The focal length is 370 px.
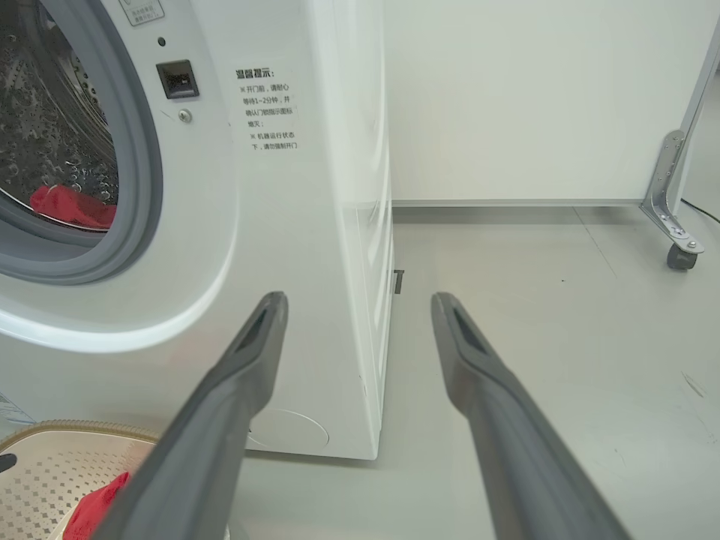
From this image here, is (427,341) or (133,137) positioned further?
(427,341)

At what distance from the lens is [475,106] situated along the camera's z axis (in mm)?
718

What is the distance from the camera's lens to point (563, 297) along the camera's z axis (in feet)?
2.29

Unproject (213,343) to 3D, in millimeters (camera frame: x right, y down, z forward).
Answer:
(-135, 67, 334)

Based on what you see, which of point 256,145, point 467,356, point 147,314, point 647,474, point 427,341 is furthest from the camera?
point 427,341

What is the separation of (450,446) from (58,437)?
465 mm

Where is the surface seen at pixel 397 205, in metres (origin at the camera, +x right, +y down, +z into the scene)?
(0.085, -0.154, 0.884)

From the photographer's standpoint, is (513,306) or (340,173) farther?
(513,306)

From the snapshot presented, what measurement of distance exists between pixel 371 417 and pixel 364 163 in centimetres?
26.0

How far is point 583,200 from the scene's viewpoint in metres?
0.82

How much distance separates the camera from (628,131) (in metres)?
0.71

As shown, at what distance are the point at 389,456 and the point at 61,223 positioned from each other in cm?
47.8

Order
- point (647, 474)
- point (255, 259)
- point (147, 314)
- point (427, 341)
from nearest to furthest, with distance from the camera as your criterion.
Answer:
1. point (255, 259)
2. point (147, 314)
3. point (647, 474)
4. point (427, 341)

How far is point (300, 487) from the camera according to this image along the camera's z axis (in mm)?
448

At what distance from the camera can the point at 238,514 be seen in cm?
42.8

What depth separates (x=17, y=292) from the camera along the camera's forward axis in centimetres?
34.9

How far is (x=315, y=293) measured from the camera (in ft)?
0.93

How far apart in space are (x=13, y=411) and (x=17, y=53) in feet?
1.66

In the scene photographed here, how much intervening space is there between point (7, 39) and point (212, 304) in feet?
1.73

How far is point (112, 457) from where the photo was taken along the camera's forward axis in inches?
15.74

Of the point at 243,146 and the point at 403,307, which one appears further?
the point at 403,307

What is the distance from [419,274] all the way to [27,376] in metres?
0.65

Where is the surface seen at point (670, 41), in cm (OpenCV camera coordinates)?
(51.1, -37.6, 60.3)
